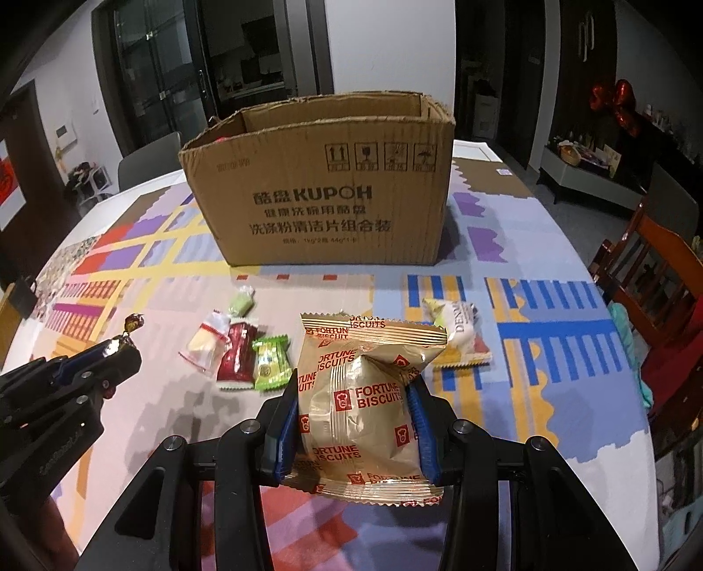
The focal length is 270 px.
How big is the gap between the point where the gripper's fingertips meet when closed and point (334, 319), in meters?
0.033

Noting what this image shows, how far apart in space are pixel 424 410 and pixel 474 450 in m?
0.023

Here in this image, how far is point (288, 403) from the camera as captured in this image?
0.288 feet

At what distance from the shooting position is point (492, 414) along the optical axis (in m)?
0.171

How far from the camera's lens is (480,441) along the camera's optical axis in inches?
2.60

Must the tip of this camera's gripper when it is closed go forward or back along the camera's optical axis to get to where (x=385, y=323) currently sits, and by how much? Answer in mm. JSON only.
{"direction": "back", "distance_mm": 23}

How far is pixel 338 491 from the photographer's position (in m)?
0.083

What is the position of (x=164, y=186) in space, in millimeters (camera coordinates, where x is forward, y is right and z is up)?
(560, -529, 322)

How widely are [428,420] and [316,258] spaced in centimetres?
22.0

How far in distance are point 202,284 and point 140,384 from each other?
136mm

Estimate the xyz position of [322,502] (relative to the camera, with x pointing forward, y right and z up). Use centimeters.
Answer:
(14.3, -2.2, -13.2)

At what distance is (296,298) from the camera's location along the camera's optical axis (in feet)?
0.839

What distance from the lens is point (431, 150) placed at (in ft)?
0.550

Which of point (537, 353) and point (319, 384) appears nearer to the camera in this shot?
point (319, 384)

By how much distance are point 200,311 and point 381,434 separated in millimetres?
248

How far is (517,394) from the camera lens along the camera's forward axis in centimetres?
17.7

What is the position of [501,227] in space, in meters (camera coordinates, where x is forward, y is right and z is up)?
(0.307, 0.190, 0.098)

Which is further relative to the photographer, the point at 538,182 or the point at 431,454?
the point at 538,182

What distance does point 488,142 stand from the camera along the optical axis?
2609 mm

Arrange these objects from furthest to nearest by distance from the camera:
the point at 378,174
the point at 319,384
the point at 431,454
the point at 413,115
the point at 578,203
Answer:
the point at 578,203
the point at 413,115
the point at 378,174
the point at 319,384
the point at 431,454

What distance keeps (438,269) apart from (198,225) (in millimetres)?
362

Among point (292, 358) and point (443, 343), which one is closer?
point (443, 343)

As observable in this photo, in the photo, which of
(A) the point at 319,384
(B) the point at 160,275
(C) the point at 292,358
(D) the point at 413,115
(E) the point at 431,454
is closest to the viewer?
(E) the point at 431,454

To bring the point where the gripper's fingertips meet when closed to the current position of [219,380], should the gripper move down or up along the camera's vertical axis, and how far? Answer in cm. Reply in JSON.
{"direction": "down", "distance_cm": 2.7}

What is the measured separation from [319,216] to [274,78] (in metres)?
3.656

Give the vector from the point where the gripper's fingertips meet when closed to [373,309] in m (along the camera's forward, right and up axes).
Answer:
(0.111, 0.014, 0.030)

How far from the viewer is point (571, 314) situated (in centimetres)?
21.5
